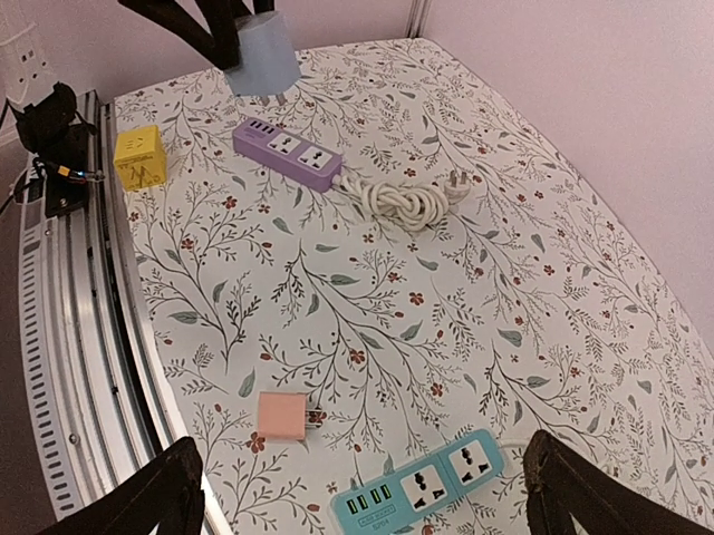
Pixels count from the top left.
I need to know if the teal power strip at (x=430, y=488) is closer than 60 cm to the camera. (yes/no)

Yes

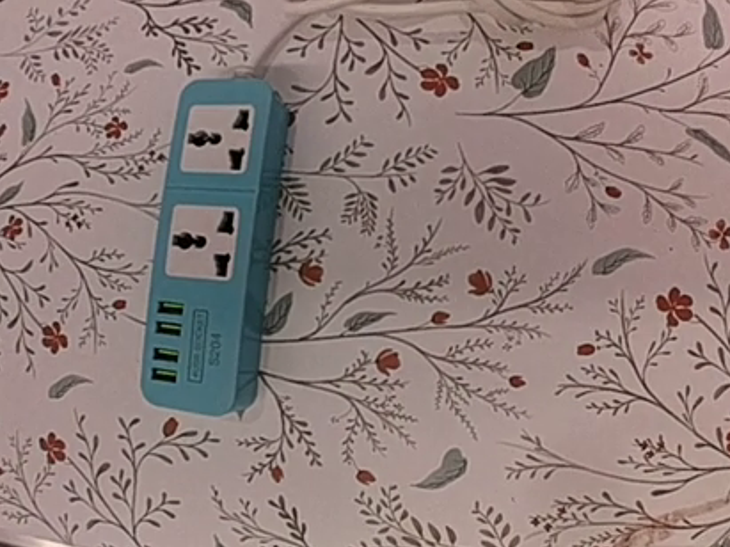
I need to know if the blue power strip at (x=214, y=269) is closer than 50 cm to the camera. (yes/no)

Yes

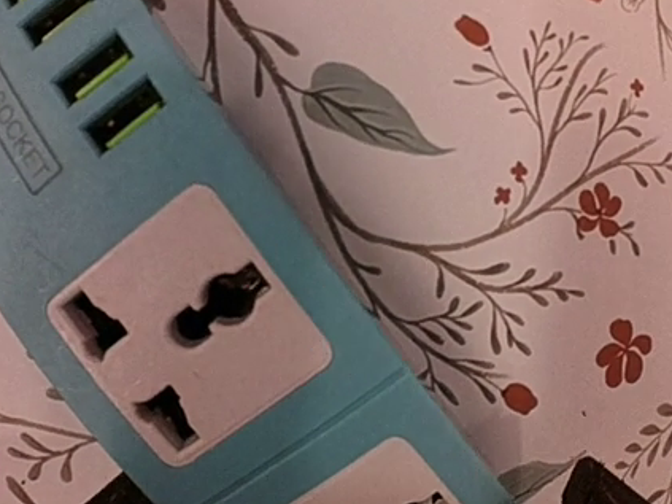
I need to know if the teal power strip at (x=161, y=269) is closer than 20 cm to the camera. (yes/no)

Yes

